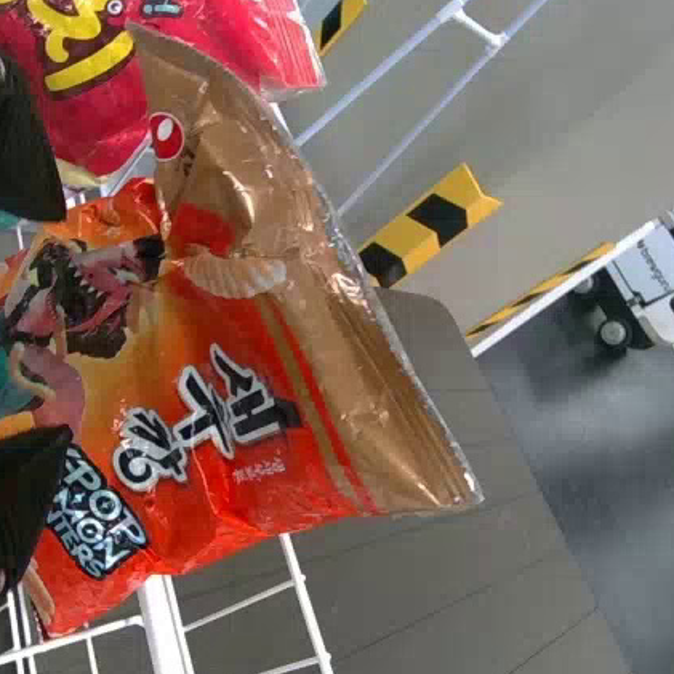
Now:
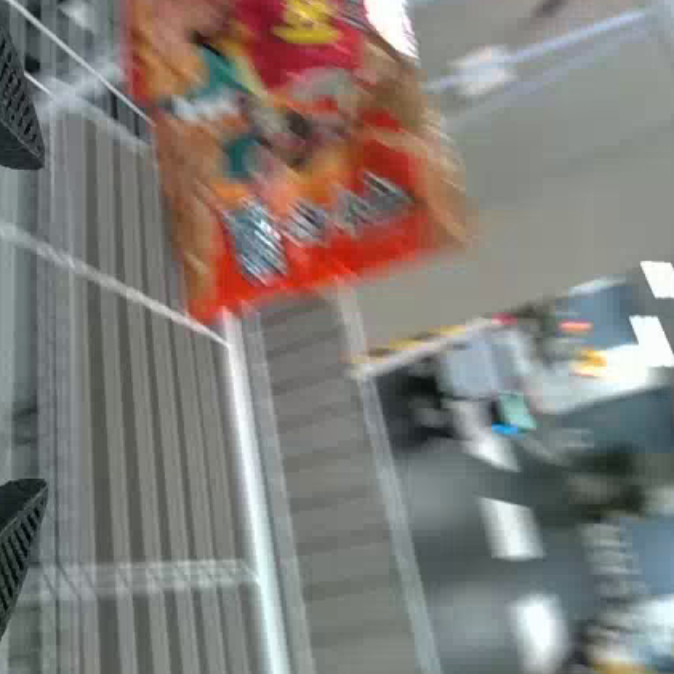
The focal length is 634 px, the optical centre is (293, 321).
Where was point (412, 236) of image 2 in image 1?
[334, 486]
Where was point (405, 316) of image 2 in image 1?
[543, 254]
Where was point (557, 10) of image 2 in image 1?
out of view
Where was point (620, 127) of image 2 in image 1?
out of view
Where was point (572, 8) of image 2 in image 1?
out of view
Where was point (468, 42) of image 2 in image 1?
out of view
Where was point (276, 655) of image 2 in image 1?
out of view
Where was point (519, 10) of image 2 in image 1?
out of view
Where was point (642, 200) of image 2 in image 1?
out of view
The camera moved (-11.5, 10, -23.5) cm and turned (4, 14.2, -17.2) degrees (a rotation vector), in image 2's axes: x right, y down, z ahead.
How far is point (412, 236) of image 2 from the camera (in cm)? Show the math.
In image 1: (334, 486)
Lens distortion: small
With the camera's turn undone = (334, 486) rotated by (-4, -14.2, 17.2) degrees = (117, 519)
Shift in x = 117 - 412 = -295 px
Pixels from centre = 117 - 293 = -176 px
Depth = (focal length · move right - pixels from centre · move ahead) / shift = (634 · (-11.5) - (-176) · (-23.5)) / (-295) = (-7291 - 4136) / (-295) = -11427 / (-295) = 38.7 cm
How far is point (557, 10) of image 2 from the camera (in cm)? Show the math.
In image 1: out of view, so can't triangulate
Estimated depth ≈ 156.1 cm
